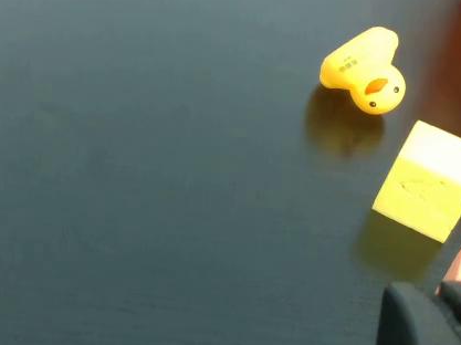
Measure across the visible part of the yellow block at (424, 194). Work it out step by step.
True size ≈ 5.0 cm
Endpoints: (409, 227), (454, 136)
Size in pixels = √((454 − 409)² + (227 − 136)²) = 102 px
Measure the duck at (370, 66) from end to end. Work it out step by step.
True size ≈ 4.7 cm
Endpoints: (351, 97), (393, 32)
Size in pixels = √((393 − 351)² + (97 − 32)²) = 77 px
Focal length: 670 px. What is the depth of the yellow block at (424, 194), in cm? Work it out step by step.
Distance = focal length × true size ÷ size in pixels = 670 × 5.0 ÷ 102 = 32.8 cm
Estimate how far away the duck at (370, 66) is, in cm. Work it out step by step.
Distance = focal length × true size ÷ size in pixels = 670 × 4.7 ÷ 77 = 40.9 cm
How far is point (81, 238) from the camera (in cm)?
28.9
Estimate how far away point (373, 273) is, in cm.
30.4
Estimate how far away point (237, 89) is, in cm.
39.8
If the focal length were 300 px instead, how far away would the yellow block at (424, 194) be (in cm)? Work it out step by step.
Distance = focal length × true size ÷ size in pixels = 300 × 5.0 ÷ 102 = 14.7 cm
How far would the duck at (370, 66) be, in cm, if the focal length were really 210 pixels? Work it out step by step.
Distance = focal length × true size ÷ size in pixels = 210 × 4.7 ÷ 77 = 12.8 cm
